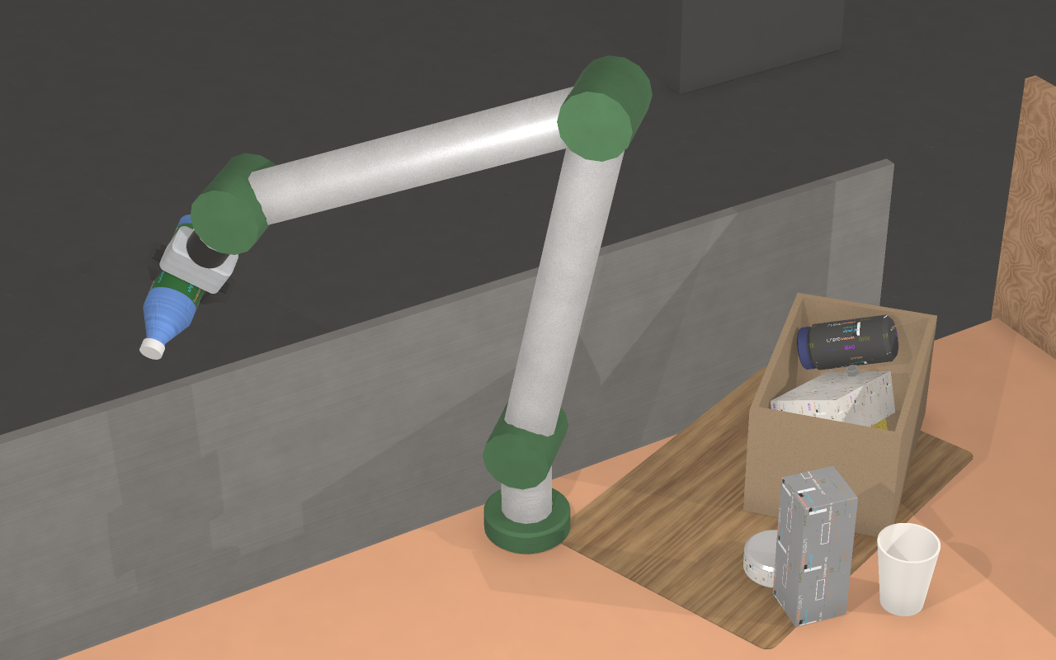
Prompt: If I'm looking through this camera, how far away is the cup at (906, 567)? Answer in a sentence.
Response: The range from the camera to the cup at (906, 567) is 245 centimeters.

Prompt: Depth of the jar at (848, 342) from the viewer? Answer in a sentence.
Response: The camera's distance to the jar at (848, 342) comes out to 275 centimeters.

Prompt: What distance separates point (839, 609) from the camera? Answer in a sentence.
Response: Point (839, 609) has a depth from the camera of 250 centimeters.

Prompt: Which is farther from the spot the photo was taken from, point (760, 556) or point (458, 391)? Answer in a sentence.
Response: Between point (760, 556) and point (458, 391), the more distant from the lens is point (458, 391).

